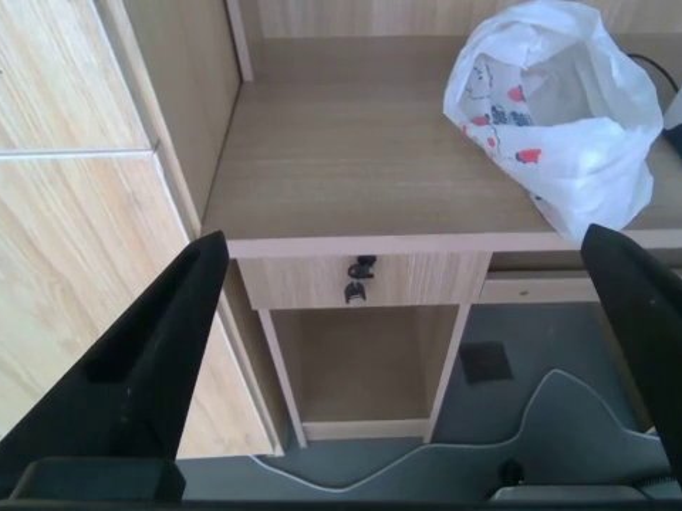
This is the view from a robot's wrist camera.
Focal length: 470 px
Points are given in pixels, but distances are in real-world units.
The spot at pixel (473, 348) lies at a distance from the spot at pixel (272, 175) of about 0.776 m.
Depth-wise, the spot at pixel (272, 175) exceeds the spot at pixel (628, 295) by 0.447 m.
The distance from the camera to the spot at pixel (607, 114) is 0.560 m.
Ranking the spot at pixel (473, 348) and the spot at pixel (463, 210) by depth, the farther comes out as the spot at pixel (473, 348).
